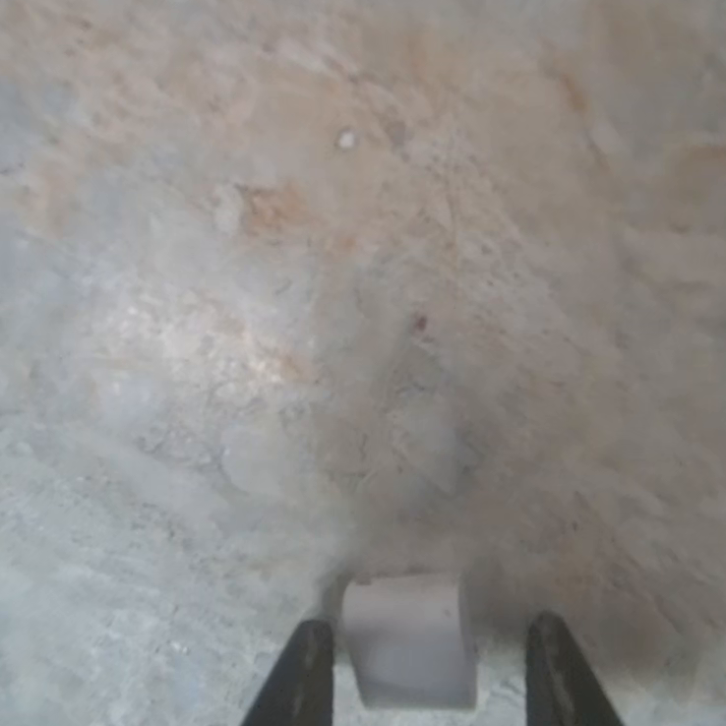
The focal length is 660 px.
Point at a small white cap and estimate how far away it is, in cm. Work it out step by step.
Position in the image: (410, 639)
Edges: (405, 574), (405, 708)
Size in the image = 708 − 574 = 134 px
Actual size ≈ 1.9 cm
Distance from the camera = focal length × actual size ÷ size in the image = 660 × 1.9 ÷ 134 = 9.4 cm
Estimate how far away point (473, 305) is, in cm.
8.1
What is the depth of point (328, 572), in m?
0.096
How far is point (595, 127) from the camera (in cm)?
7.3
